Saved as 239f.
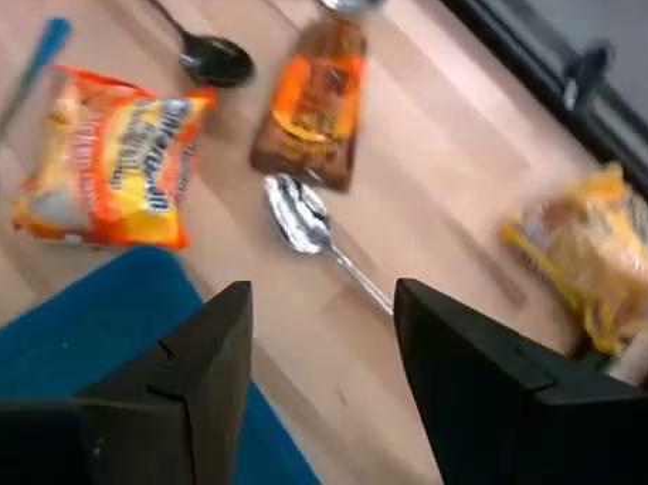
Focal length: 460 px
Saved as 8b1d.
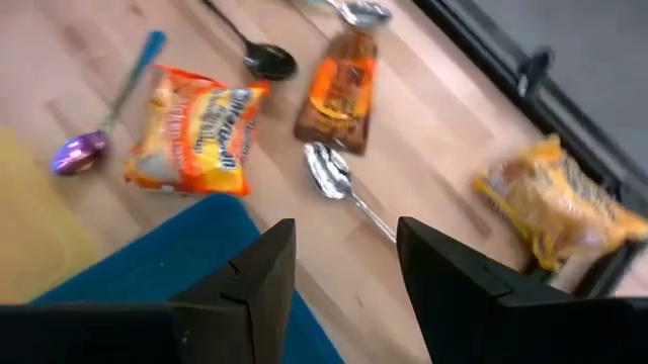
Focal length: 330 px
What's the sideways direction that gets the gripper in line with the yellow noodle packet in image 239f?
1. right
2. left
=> 1. right
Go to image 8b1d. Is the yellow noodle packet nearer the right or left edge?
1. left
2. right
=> 2. right
